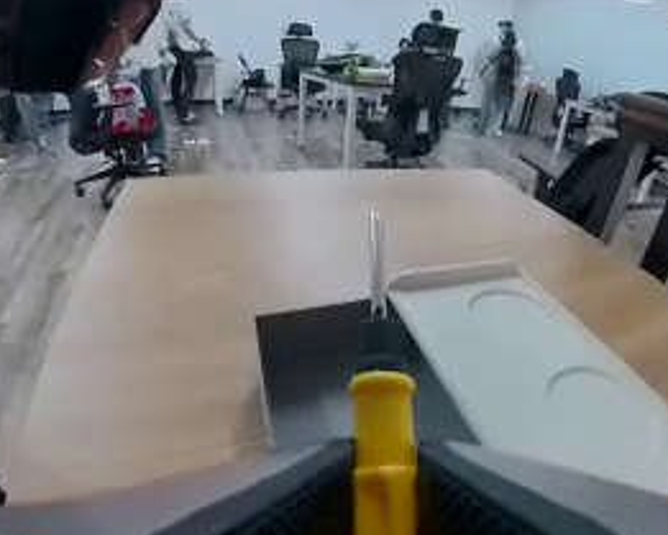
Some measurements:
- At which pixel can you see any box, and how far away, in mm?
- (x=336, y=357), 347 mm
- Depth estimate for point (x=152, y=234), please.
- ~533 mm.
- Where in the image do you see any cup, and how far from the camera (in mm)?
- I don't see the cup anywhere in the frame.
